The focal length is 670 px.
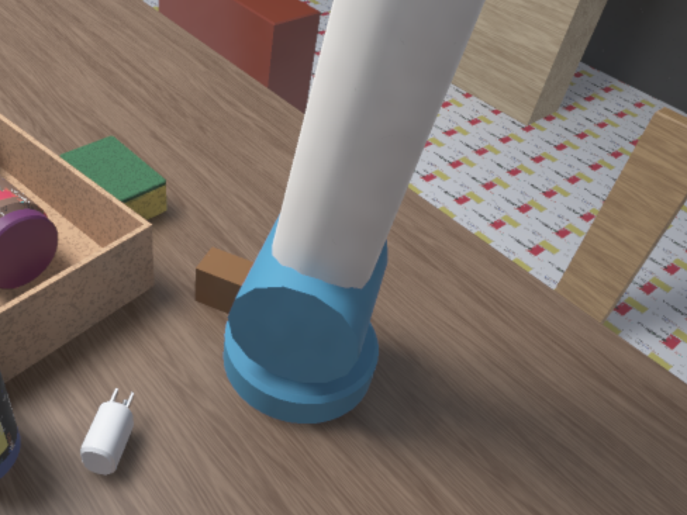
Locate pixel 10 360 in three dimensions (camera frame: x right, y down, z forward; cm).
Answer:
(-25.9, 8.1, 48.9)

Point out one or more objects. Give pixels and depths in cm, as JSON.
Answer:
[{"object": "plug", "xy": [107, 436], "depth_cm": 44.6}, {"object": "sponge", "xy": [121, 175], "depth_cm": 64.3}, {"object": "block", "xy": [220, 279], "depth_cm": 56.5}]

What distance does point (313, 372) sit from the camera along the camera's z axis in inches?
19.13

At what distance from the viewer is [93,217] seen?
0.599 meters

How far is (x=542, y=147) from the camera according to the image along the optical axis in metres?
2.701

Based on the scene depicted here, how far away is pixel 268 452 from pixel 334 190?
0.219 meters

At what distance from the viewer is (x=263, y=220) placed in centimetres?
69.2

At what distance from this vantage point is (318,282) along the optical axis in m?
0.444

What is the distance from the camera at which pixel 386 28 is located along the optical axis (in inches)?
12.88

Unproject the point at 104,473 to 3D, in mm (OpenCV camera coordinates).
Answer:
(-169, 154, 456)

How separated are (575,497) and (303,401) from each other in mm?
213

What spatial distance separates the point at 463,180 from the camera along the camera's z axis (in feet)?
8.040

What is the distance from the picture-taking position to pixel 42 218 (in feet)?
1.771
